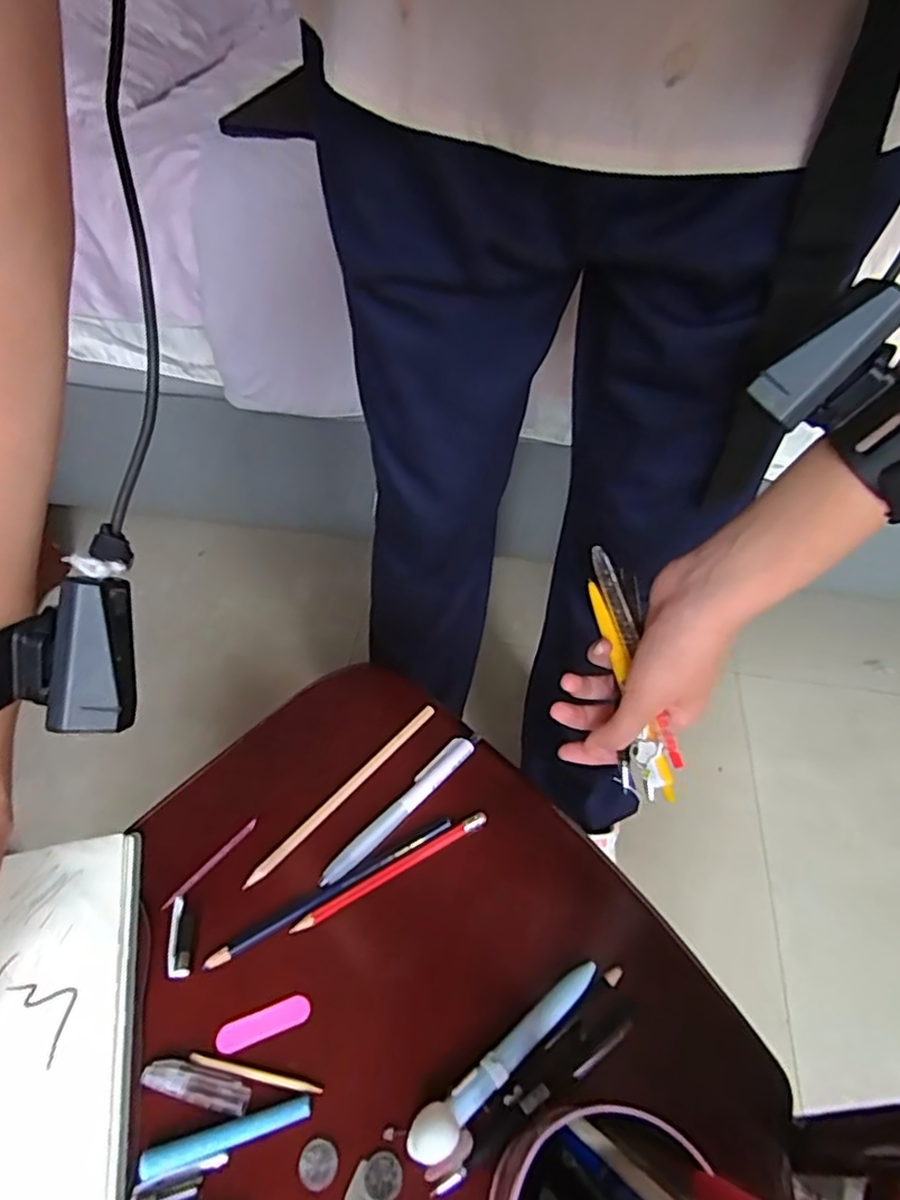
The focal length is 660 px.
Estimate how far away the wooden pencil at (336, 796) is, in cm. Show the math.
Opposite edges: (243, 888), (433, 708)
True span parallel to the image plane: about 17.3 cm
Span in pixels = sqrt((433 - 243)^2 + (888 - 708)^2) = 262 px
Distance = focal length * true span / span in pixels = 660 * 17.3 / 262 = 43.6 cm
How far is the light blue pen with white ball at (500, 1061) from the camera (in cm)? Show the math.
Opposite edges: (589, 961), (419, 1166)
True span parallel to the image plane: about 13.7 cm
Span in pixels = sqrt((589 - 419)^2 + (1166 - 961)^2) = 266 px
Distance = focal length * true span / span in pixels = 660 * 13.7 / 266 = 34.0 cm
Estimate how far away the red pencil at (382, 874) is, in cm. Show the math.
Opposite edges: (289, 933), (485, 815)
True span parallel to the image plane: about 14.0 cm
Span in pixels = sqrt((485 - 289)^2 + (933 - 815)^2) = 229 px
Distance = focal length * true span / span in pixels = 660 * 14.0 / 229 = 40.3 cm
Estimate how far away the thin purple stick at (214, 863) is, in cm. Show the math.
Opposite edges: (163, 910), (256, 820)
True span parallel to the image plane: about 8.0 cm
Span in pixels = sqrt((256 - 163)^2 + (910 - 820)^2) = 129 px
Distance = focal length * true span / span in pixels = 660 * 8.0 / 129 = 40.9 cm
